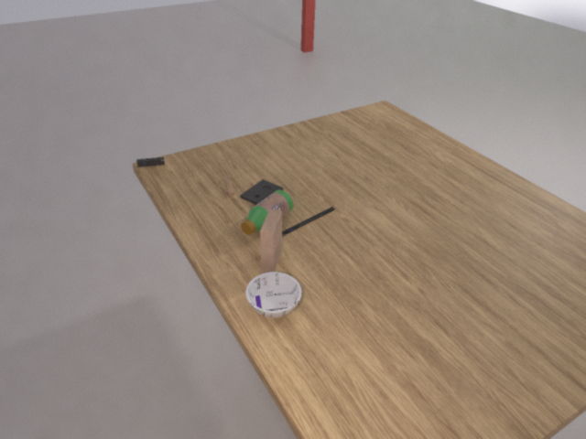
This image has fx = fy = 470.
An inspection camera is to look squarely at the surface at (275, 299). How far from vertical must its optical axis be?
approx. 0°
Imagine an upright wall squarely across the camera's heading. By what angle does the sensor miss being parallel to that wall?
approx. 38°
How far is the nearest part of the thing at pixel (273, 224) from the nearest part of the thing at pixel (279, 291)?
approx. 2 centimeters
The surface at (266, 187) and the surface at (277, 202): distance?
approx. 14 centimeters
